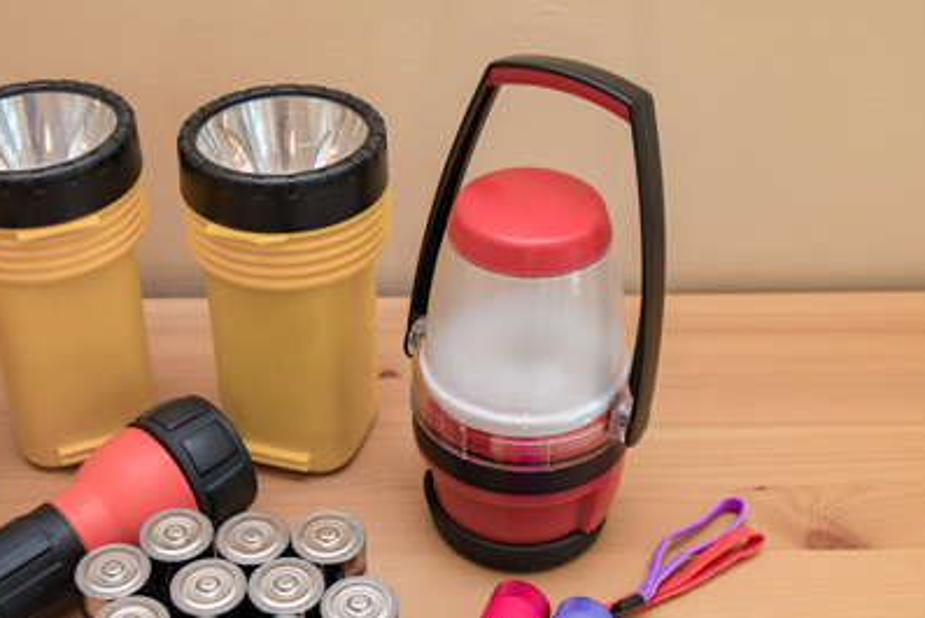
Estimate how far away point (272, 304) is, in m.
0.71
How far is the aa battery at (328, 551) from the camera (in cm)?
62.2
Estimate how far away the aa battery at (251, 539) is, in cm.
62.5
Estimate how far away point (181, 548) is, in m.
0.62
